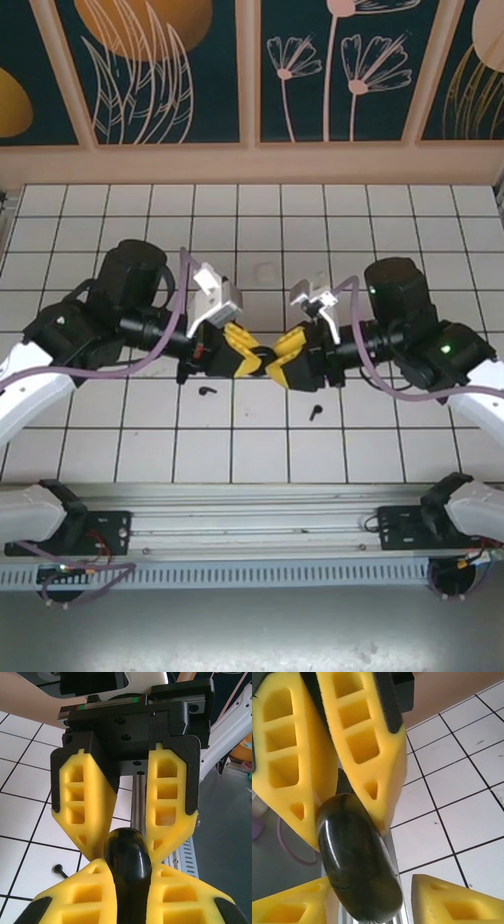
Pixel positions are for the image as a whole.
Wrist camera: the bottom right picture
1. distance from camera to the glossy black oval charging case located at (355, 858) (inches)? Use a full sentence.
Relative to the camera, the glossy black oval charging case located at (355, 858) sits at a depth of 2.7 in.
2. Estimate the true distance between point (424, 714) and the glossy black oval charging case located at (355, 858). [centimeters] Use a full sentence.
Point (424, 714) and the glossy black oval charging case located at (355, 858) sit about 68.8 cm from each other.
